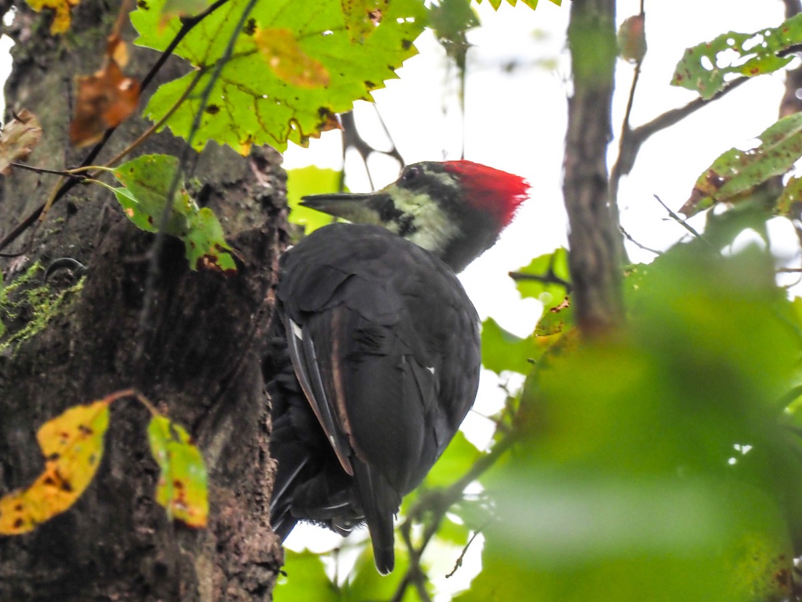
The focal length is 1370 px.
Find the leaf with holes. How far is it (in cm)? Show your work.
Pixel: (182, 216)
Edges: (124, 163), (235, 270)
Span in pixels = √((235 - 124)² + (270 - 163)²) = 154 px
Real span ≈ 6.2 cm
Depth = focal length × real span / span in pixels = 1370 × 6.2 / 154 = 55.2 cm
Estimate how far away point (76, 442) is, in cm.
47.9
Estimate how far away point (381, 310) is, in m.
0.76
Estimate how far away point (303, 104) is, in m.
0.60
